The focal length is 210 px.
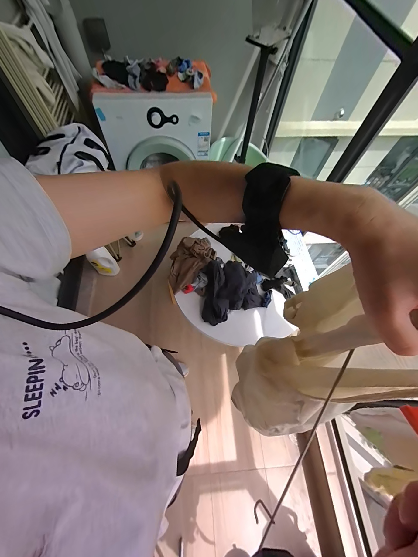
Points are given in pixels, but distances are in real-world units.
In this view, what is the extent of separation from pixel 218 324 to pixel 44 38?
1759mm

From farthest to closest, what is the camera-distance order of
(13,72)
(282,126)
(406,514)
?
(282,126) > (13,72) > (406,514)

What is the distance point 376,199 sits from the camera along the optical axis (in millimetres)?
158

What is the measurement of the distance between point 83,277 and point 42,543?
1.65 metres

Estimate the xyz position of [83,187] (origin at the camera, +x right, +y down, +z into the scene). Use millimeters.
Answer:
(-120, -83, 206)

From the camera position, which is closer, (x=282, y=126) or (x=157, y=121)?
(x=157, y=121)

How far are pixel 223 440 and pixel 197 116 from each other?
6.014 ft

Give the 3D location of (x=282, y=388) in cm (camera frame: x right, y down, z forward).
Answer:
(11.2, 17.3, 31.4)

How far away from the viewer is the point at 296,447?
112.2 centimetres

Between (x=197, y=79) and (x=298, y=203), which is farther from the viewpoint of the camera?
(x=197, y=79)

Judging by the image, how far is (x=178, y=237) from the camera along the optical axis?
174.4 centimetres

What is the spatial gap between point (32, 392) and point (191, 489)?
1.39 m

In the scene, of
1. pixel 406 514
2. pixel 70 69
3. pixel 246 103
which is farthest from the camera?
pixel 246 103

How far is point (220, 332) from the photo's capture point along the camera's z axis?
1.04 metres

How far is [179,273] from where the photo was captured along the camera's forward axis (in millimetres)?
1193

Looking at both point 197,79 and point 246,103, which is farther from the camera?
point 246,103

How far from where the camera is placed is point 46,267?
0.18 metres

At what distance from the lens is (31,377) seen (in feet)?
0.45

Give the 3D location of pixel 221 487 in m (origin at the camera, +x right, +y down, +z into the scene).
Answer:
(0.068, 1.130, 1.034)

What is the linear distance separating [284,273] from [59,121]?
1424 mm

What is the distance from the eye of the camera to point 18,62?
97.3cm

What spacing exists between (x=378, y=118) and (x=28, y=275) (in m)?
1.18

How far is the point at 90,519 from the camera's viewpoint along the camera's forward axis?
0.14 meters
